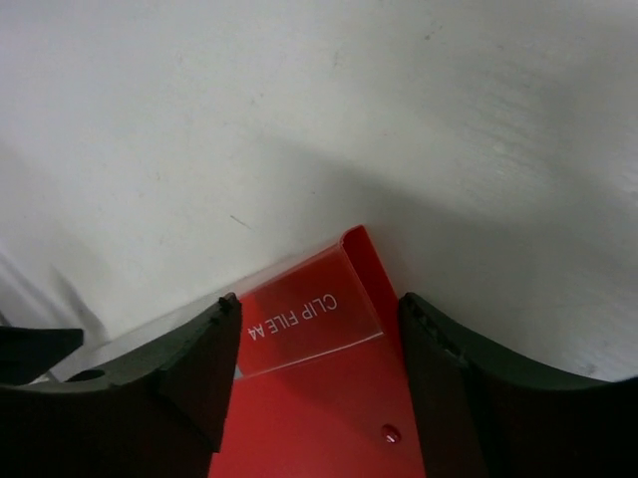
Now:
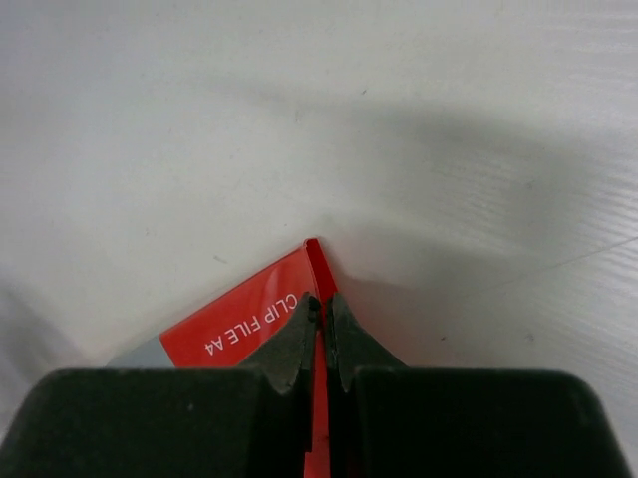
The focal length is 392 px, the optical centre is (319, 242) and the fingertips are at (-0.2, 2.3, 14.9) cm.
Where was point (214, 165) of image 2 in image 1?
[231, 109]
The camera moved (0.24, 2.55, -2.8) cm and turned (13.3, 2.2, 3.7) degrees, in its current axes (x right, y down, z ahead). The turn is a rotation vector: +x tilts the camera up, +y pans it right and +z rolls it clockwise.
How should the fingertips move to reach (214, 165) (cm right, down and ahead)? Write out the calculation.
Same point in image 1: (231, 109)
Lens distortion: small
Without the rotation = (231, 109) rotated by (-13.3, -2.2, -3.7) degrees = (214, 210)
Disparity in y = 210 - 165 = 45 px
Pixels from centre = 210 - 242 = -32 px
Depth = (focal length · move down - pixels from centre · move ahead) / disparity = (392 · 2.55 - (-32) · (-2.8)) / 45 = (999.6 - 89.6) / 45 = 910 / 45 = 20.2 cm
Right of the camera = (x - centre x) · depth / focal length = (214 - 319) · 20.2 / 392 = -5.4 cm
Down from the camera = (y - centre y) · depth / focal length = (165 - 242) · 20.2 / 392 = -4.0 cm
From the fingertips = (right, down, depth) - fingertips = (-5.4, -4.0, 20.2) - (-0.2, 2.3, 14.9) = (-5.2, -6.3, 5.3) cm
If I closed now, would that point be between the fingertips? no
